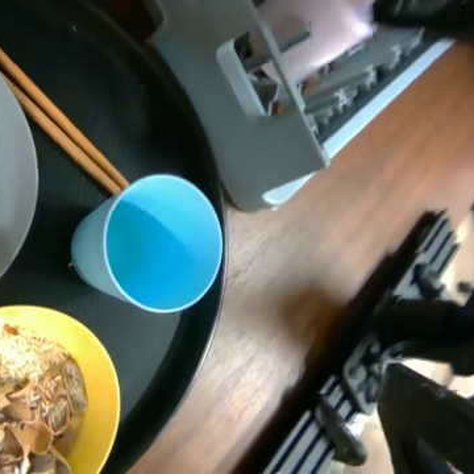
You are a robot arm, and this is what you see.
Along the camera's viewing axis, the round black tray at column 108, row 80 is 0.326m out.
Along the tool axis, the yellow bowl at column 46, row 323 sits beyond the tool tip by 0.136m.
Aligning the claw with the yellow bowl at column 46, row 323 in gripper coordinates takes 0.082m to the left and 0.086m down.
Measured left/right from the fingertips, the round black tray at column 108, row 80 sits 0.058m to the left.
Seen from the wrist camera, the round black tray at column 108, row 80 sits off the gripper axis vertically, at 0.036m up.
